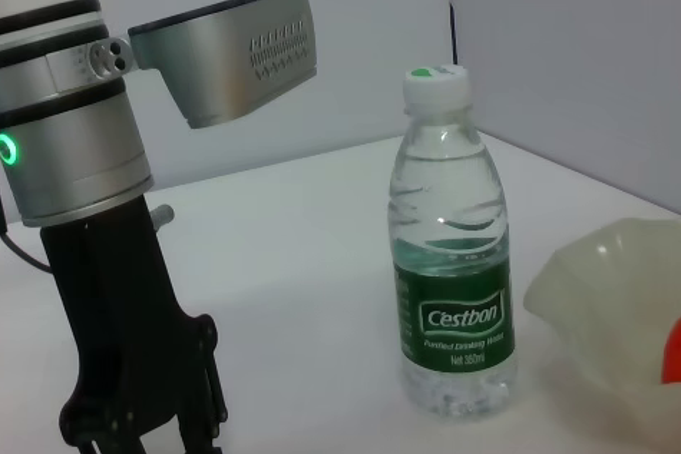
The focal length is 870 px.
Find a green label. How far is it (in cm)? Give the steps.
Position in the image: (458, 318)
Edge pixels: (401, 321), (511, 314)
Span in the image = sqrt((511 - 401)**2 + (321 - 314)**2) = 110 px
True span ~ 5.5 cm
Distance = focal length * true span / span in the image = 870 * 5.5 / 110 = 43.5 cm
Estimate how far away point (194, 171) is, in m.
0.896
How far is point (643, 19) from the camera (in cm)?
65.5
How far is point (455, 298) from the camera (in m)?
0.428
